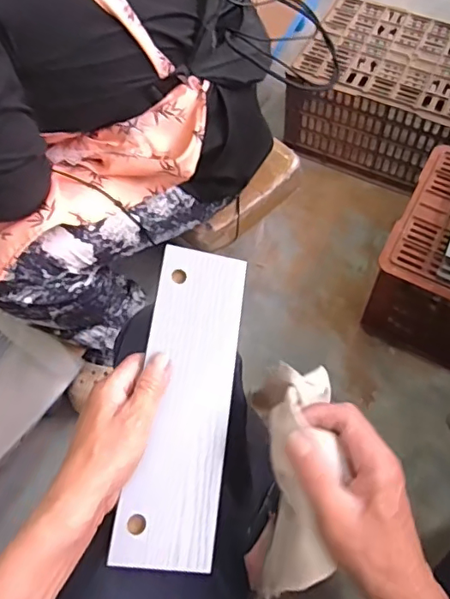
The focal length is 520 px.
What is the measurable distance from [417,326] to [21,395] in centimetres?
74.0

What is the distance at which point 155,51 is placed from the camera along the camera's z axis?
0.603m

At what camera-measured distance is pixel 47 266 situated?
0.650 metres

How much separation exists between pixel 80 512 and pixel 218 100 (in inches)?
20.22

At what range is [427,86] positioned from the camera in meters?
0.947

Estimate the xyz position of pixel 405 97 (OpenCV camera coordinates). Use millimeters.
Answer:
(349, -390, 958)

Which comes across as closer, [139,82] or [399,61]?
[139,82]

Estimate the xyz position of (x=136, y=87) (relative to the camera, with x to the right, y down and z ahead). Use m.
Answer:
(-0.111, -0.265, 0.633)

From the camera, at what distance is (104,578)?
0.468 meters

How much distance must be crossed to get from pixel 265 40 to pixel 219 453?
0.554 metres

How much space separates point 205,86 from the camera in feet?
2.153

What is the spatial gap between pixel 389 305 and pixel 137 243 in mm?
468

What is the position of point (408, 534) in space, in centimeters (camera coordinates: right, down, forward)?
(13.1, 16.6, 38.8)

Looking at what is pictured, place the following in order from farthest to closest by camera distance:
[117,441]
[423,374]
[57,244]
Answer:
[423,374] > [57,244] > [117,441]

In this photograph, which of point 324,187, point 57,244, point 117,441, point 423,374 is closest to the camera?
point 117,441

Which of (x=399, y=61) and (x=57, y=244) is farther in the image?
(x=399, y=61)

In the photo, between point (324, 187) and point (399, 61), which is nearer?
point (399, 61)

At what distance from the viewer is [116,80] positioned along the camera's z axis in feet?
2.029

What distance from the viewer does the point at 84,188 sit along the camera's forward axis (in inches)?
26.19

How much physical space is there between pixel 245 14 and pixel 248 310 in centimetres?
56.4

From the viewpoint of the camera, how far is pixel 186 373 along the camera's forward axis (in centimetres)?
47.7

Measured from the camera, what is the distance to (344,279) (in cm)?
108.1

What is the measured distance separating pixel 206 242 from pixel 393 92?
1.566ft
